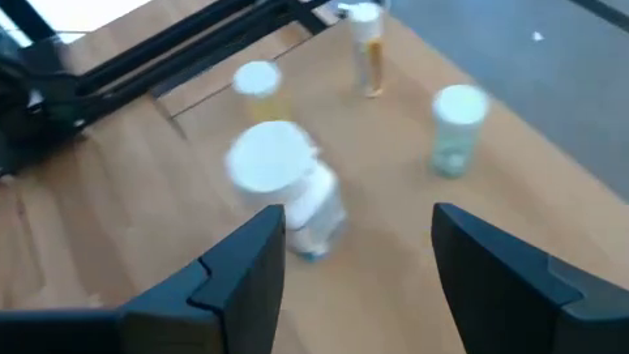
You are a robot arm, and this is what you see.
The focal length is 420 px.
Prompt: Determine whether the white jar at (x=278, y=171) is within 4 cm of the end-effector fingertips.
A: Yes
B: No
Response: B: No

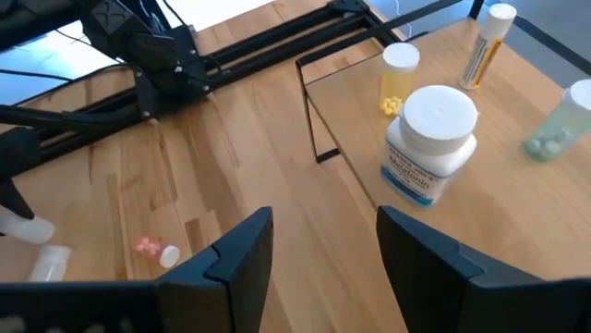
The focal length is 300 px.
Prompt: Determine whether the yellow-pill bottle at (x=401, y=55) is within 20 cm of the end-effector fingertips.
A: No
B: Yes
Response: B: Yes

